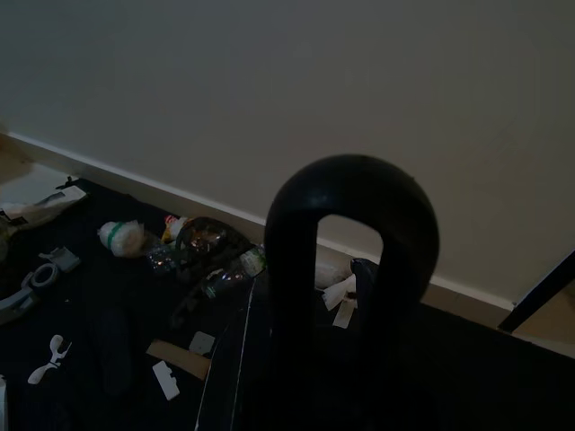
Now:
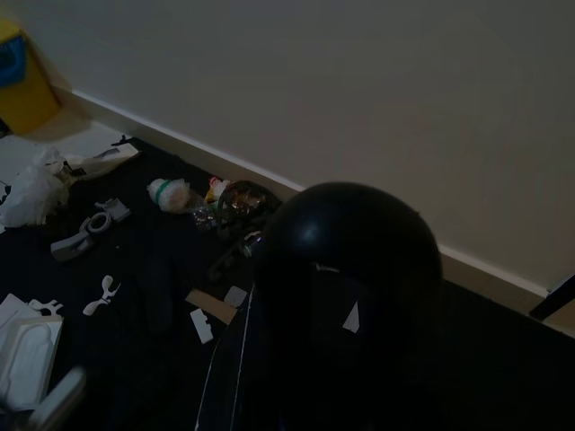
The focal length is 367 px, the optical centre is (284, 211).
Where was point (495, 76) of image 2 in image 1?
[442, 101]
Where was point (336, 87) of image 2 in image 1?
[288, 118]
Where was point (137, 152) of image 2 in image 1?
[84, 194]
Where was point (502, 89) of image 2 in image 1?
[450, 113]
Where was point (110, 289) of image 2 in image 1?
[60, 350]
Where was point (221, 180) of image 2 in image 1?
[178, 217]
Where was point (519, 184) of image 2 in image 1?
[476, 203]
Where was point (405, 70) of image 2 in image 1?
[356, 99]
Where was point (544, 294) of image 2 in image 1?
[511, 308]
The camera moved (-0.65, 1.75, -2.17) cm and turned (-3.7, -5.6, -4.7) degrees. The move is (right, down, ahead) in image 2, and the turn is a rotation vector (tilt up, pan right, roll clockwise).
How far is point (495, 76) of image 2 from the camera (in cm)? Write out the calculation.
In image 1: (442, 101)
Lens distortion: small
With the camera's turn undone = (442, 101) rotated by (3.7, 5.6, 4.7) degrees = (501, 84)
Disparity in y = 84 - 76 = 8 px, too small to triangulate
Depth by eye ≈ 41.2 cm
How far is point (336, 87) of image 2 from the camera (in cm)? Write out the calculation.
In image 1: (288, 118)
Lens distortion: small
With the camera's turn undone = (288, 118) rotated by (3.7, 5.6, 4.7) degrees = (333, 94)
Disparity in y = 94 - 87 = 7 px, too small to triangulate
Depth by eye ≈ 53.6 cm
